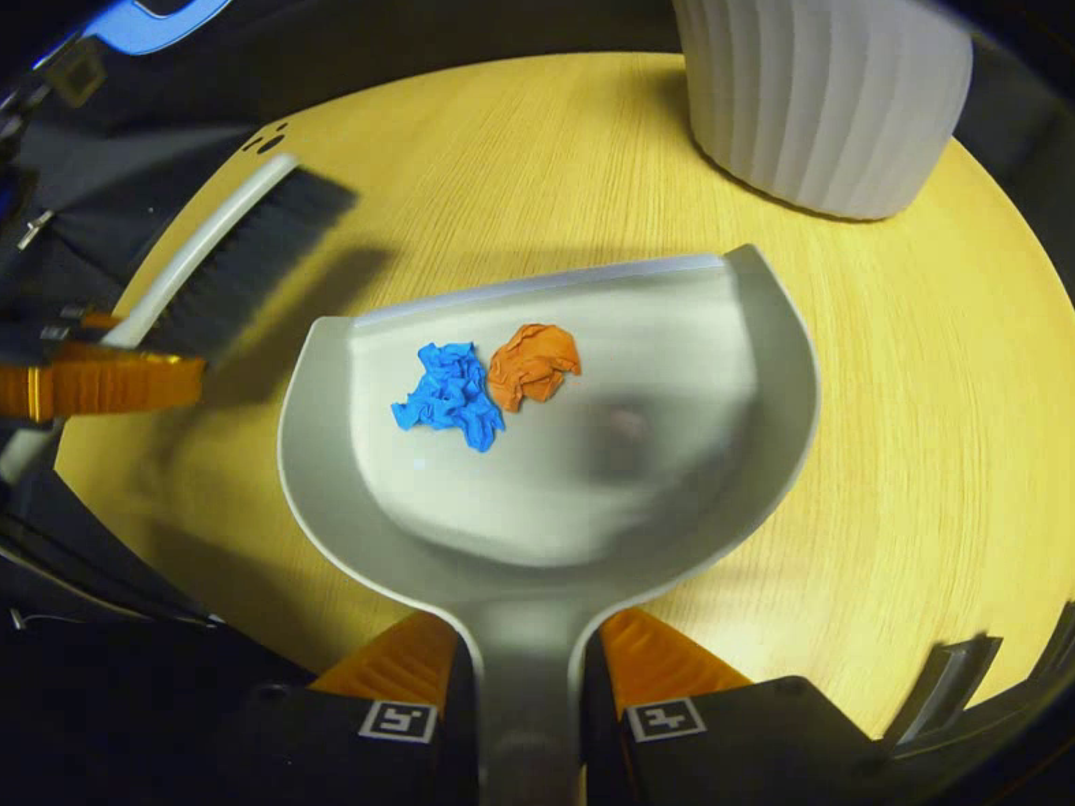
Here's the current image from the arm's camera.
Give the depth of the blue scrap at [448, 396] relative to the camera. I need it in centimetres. 18.5 cm.
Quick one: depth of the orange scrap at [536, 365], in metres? 0.179 m.
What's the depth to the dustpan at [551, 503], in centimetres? 16.2 cm.
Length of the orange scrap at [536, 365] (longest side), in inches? 1.8 in.
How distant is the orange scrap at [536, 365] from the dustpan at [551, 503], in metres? 0.063 m.
